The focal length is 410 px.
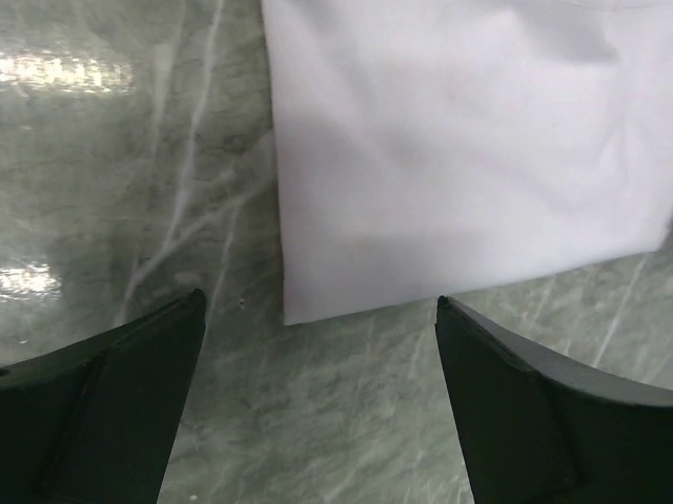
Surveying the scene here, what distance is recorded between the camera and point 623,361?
28.9cm

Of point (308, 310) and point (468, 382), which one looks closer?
point (468, 382)

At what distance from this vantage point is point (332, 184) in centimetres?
16.2

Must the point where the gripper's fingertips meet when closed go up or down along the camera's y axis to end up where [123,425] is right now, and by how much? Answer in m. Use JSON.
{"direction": "down", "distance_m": 0.022}

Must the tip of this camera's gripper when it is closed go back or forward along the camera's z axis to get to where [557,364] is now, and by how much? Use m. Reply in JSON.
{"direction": "back", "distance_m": 0.065}

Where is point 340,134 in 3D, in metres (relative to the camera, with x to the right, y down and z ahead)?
(0.002, -0.046, 0.159)

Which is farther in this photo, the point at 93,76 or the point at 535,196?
the point at 535,196

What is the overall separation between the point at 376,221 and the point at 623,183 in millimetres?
158

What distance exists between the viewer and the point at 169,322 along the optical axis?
4.71 inches

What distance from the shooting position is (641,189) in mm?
240

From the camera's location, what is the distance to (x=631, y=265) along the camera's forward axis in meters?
0.263

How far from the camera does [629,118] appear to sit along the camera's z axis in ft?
0.723

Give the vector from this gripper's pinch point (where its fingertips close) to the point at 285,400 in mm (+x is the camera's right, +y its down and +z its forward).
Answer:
(-16, 47, 31)

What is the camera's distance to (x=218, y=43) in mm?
133

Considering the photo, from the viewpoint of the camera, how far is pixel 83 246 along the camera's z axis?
133 mm

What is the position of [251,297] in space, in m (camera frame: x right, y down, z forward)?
(-0.033, 0.017, 0.161)

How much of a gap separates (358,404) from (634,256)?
206 millimetres

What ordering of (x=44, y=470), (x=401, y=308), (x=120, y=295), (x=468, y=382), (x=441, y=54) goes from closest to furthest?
(x=44, y=470), (x=468, y=382), (x=120, y=295), (x=441, y=54), (x=401, y=308)

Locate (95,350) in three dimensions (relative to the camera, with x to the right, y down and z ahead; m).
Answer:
(-0.053, 0.021, 0.091)

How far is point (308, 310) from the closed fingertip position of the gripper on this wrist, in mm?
25

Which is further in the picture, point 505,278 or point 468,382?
point 505,278

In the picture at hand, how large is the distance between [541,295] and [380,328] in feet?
0.346

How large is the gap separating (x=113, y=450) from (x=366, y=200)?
0.397 feet

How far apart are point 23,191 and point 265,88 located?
8.2cm

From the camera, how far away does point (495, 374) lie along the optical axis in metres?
0.093

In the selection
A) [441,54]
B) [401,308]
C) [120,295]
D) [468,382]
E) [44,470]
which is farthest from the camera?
[401,308]

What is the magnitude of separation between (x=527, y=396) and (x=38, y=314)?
0.144 m
